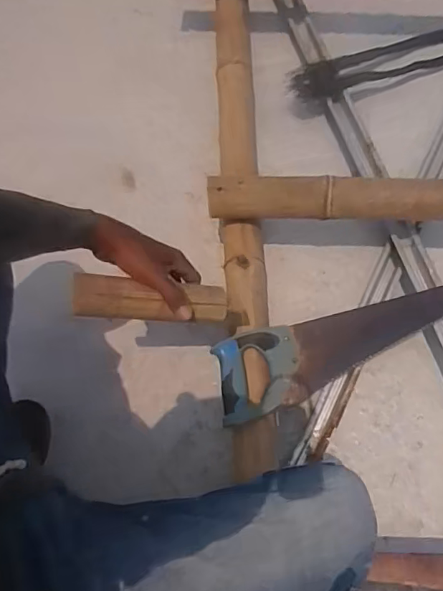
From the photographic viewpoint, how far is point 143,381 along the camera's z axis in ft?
2.73

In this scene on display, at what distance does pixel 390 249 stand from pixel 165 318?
1.435 ft

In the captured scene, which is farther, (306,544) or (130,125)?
(130,125)

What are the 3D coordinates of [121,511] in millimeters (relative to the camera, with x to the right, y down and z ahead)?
(-102, 236, 532)

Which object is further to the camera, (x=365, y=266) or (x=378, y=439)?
(x=365, y=266)

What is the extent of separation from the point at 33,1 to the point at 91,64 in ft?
0.66

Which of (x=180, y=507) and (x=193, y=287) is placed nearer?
(x=180, y=507)

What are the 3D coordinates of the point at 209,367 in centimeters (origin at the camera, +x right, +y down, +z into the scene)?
(-1.2, 12.8, 82.8)

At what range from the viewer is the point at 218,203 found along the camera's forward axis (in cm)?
79.0

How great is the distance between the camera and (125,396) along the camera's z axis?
2.684 ft

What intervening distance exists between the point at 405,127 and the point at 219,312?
0.58m

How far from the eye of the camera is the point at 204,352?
0.84 m

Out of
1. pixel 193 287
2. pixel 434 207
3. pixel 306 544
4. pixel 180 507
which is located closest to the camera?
pixel 306 544

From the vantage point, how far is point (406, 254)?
83.5cm

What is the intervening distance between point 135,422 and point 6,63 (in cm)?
85.0

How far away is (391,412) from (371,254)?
28.4cm

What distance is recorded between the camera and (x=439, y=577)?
570mm

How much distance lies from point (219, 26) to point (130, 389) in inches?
30.72

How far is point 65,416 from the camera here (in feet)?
2.65

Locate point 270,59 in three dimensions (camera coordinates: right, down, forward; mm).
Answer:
(119, -495, 1111)

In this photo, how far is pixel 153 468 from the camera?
780 millimetres

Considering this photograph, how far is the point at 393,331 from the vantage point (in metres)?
0.72

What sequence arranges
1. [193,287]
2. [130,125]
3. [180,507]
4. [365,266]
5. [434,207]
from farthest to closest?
1. [130,125]
2. [365,266]
3. [434,207]
4. [193,287]
5. [180,507]
